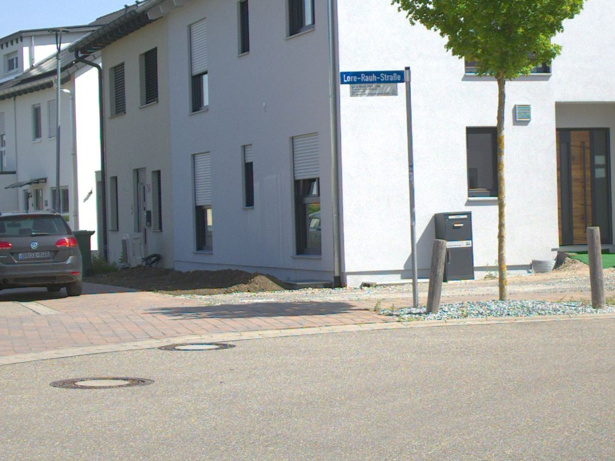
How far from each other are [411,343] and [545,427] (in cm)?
574

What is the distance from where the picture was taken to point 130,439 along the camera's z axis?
34.4 ft

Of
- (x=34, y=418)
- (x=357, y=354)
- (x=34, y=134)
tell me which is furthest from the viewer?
(x=34, y=134)

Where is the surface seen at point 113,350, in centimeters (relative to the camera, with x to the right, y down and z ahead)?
(-192, 118, 1635)

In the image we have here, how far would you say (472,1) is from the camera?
19329mm

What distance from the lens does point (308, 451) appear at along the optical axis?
32.7ft

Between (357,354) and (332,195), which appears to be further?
(332,195)

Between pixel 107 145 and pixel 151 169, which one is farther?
pixel 107 145

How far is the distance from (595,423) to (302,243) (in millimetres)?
18757

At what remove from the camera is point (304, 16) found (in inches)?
1160

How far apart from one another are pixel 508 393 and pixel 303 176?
17.0 m

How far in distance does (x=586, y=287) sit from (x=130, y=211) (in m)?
22.2

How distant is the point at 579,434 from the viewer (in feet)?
34.6

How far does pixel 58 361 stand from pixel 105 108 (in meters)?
36.9

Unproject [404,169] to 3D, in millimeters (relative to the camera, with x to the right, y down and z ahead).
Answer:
(1605, -998, 27163)

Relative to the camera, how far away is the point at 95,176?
51588mm

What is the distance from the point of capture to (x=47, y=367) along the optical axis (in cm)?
1485

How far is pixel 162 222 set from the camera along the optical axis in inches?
1568

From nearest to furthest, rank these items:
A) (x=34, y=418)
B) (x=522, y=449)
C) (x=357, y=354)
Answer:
(x=522, y=449) → (x=34, y=418) → (x=357, y=354)

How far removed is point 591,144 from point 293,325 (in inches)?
479

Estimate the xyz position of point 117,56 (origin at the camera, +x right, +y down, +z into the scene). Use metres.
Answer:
(-5.95, -5.41, 51.87)

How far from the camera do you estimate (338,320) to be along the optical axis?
19064 millimetres

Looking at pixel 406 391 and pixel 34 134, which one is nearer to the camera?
pixel 406 391
